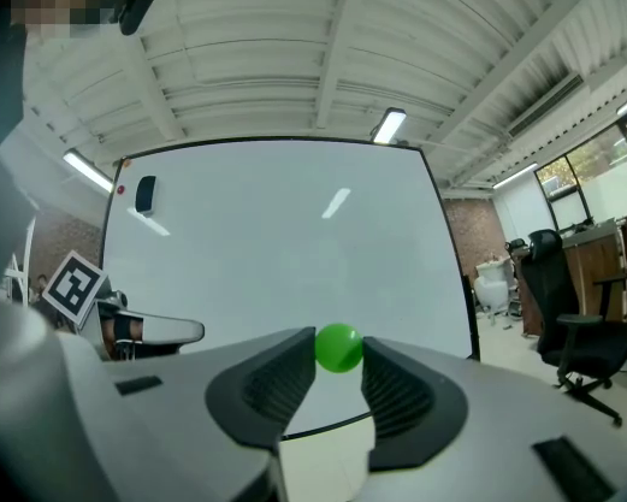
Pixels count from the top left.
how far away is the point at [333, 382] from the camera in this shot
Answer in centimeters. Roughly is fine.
44
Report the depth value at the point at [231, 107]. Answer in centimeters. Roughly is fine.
149
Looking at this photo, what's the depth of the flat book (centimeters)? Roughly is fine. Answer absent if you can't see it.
absent
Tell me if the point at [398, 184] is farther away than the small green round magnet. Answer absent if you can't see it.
Yes.
